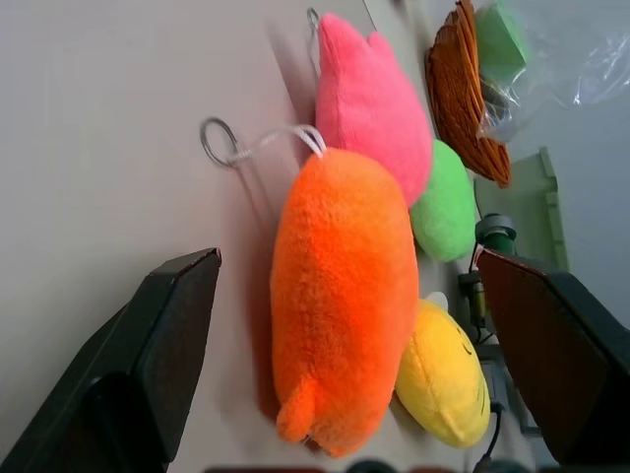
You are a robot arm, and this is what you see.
> For this image, determine the depth of the surface at 430,142.
A. 8.4 centimeters
B. 13.1 centimeters
C. 20.6 centimeters
D. 32.2 centimeters
C. 20.6 centimeters
> quick check: the surface at 326,378 or the surface at 224,196 closer to cam?
A. the surface at 224,196
B. the surface at 326,378
B. the surface at 326,378
> Camera distance of the surface at 89,48?
A. 18.4 centimeters
B. 10.0 centimeters
B. 10.0 centimeters
> Which object has the greater depth, the surface at 43,255 or the surface at 447,111?
A. the surface at 447,111
B. the surface at 43,255
A. the surface at 447,111
